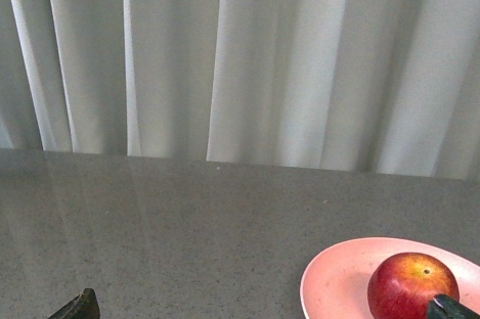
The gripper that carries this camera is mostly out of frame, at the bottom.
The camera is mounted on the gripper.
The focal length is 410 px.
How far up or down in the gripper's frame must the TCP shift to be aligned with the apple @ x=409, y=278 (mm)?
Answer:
Down: 158mm.
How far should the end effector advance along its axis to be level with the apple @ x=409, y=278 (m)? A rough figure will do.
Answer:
0.21m.
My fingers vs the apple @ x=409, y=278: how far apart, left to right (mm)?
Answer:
Right: 161mm.
